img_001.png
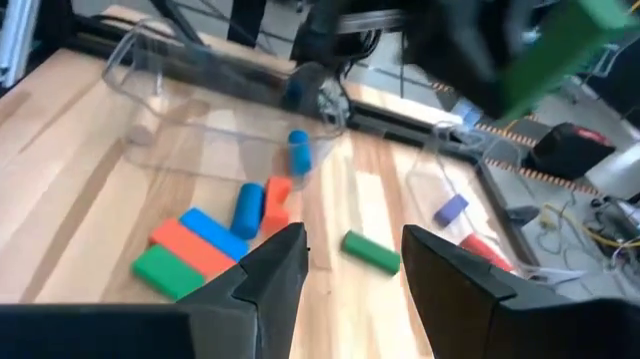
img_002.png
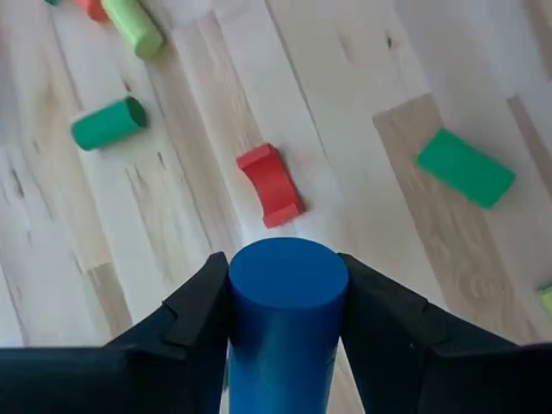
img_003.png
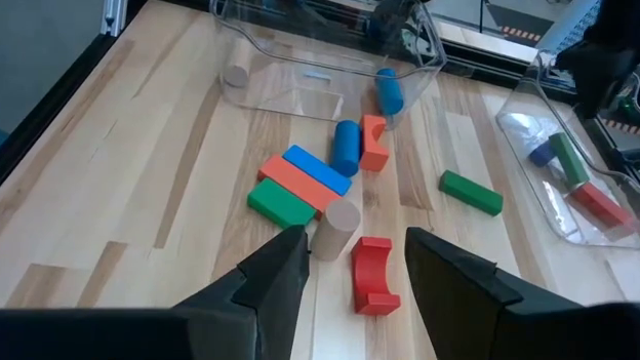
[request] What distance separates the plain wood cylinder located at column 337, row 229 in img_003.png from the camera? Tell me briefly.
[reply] I'd say 26.2 centimeters.
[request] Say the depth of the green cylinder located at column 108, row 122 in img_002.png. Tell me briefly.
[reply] 31.3 centimeters or so.
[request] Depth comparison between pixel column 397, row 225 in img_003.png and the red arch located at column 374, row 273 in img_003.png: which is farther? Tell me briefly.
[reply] I think pixel column 397, row 225 in img_003.png.
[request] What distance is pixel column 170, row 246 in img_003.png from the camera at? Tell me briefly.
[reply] Depth: 28.2 centimeters.
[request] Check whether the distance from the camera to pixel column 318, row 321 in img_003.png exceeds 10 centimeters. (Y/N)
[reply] Y
